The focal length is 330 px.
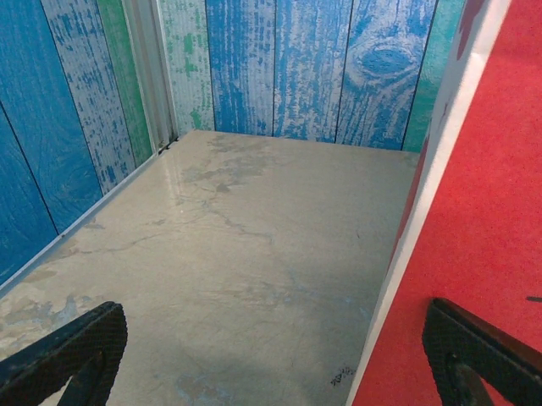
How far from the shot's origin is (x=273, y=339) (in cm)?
22.1

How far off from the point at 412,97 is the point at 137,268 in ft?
1.279

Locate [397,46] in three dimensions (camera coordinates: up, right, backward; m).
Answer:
(0.196, 0.156, -0.409)

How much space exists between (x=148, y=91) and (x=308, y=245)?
1.141 ft

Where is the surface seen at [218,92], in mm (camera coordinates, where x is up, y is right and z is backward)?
(166, -81, -496)

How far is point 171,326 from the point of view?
0.229 meters

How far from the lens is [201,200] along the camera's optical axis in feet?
1.165

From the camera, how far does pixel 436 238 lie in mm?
87

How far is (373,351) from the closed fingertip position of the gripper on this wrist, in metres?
0.042

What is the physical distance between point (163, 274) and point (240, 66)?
325 mm

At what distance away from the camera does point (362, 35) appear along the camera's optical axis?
1.353 feet

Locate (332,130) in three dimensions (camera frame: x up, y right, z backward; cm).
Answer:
(10.7, 8.8, -48.5)

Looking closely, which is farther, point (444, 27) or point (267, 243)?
point (444, 27)

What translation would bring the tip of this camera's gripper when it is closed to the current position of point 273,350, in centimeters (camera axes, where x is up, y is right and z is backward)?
(-6.3, 0.0, -11.9)

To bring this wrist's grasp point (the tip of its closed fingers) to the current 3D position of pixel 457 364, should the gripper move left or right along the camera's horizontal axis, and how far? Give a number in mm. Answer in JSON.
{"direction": "right", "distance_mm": 45}

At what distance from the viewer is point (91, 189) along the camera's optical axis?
0.412 meters

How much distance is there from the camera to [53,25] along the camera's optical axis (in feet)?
1.078

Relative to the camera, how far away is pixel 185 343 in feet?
0.717

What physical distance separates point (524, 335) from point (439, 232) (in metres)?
0.044

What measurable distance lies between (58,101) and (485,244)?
402mm

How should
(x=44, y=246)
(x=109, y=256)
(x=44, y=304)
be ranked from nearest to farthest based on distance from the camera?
(x=44, y=304) < (x=109, y=256) < (x=44, y=246)

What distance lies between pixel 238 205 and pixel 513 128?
0.291 m

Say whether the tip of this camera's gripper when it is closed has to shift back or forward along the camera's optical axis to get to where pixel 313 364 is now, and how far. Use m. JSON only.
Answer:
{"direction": "forward", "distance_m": 0.111}

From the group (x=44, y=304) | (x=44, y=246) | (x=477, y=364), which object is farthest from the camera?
(x=44, y=246)

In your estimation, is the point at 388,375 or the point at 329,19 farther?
the point at 329,19

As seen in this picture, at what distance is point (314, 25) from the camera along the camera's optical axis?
0.419 meters

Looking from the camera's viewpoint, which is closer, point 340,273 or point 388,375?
point 388,375
